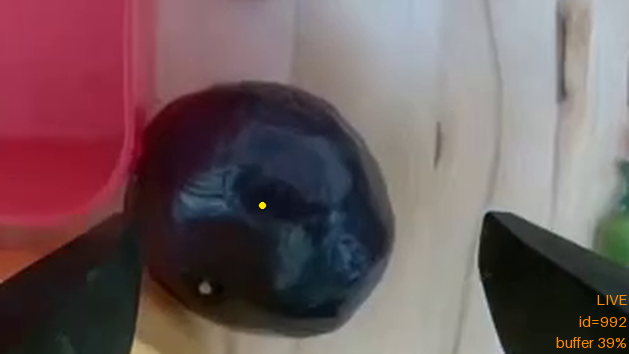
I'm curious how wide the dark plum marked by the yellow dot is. Around 6.3 centimeters across.
